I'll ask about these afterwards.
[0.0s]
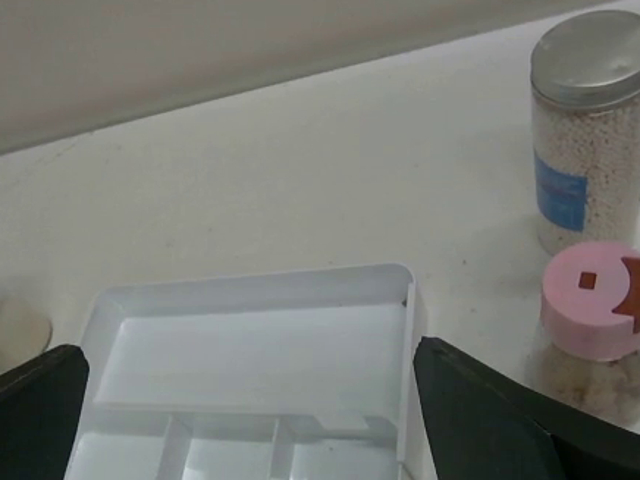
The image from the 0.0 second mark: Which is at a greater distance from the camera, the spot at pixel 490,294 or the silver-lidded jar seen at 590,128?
I'd go with the spot at pixel 490,294.
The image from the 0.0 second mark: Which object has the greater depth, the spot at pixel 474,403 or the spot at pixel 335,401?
That would be the spot at pixel 335,401.
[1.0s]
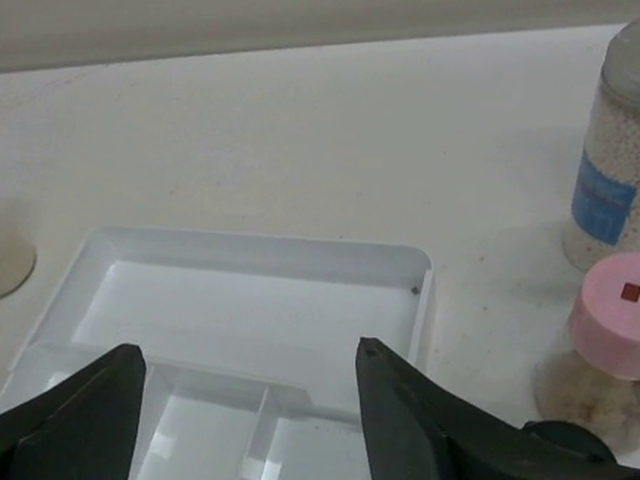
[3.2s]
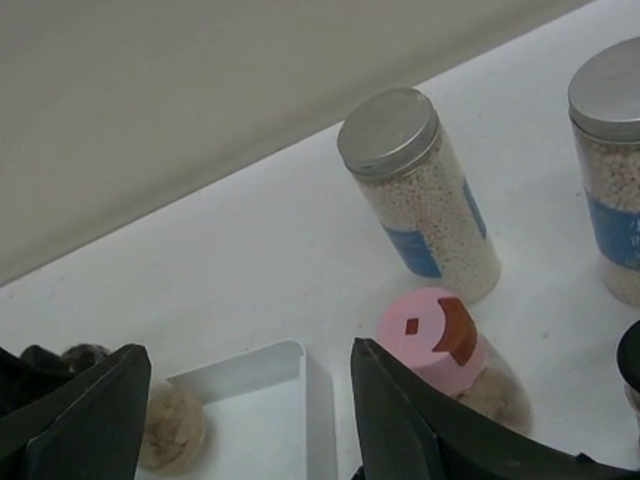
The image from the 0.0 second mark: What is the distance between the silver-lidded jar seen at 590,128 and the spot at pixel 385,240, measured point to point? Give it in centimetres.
roughly 18.7 cm
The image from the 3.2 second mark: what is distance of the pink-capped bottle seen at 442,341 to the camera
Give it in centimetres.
Somewhere near 27.7 cm.
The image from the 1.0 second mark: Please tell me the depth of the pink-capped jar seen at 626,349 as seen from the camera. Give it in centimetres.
That's 24.8 cm.
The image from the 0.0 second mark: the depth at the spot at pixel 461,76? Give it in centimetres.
It's about 55.3 cm away.
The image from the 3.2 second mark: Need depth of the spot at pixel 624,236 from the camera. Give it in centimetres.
Close to 31.3 cm.
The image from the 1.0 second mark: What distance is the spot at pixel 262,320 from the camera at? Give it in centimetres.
The camera is 40.8 cm from the spot at pixel 262,320.
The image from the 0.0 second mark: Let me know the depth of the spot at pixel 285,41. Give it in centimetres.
I'd estimate 64.0 cm.
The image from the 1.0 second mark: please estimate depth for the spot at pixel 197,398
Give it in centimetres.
That's 37.5 cm.
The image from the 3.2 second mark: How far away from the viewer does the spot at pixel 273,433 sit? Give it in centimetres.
Its depth is about 41.1 cm.
